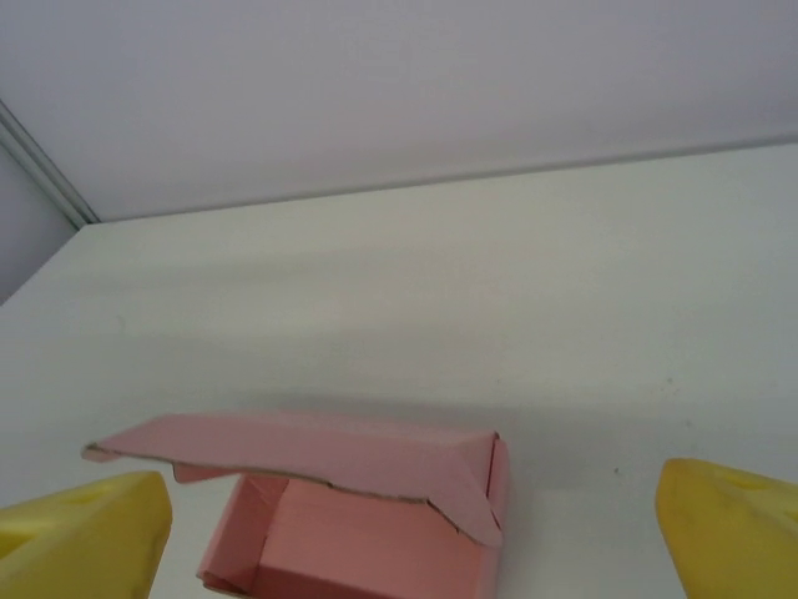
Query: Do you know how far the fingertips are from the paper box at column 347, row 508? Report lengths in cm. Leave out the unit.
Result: 23.7
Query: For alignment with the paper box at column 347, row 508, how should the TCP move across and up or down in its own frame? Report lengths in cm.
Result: left 3.6; down 18.1
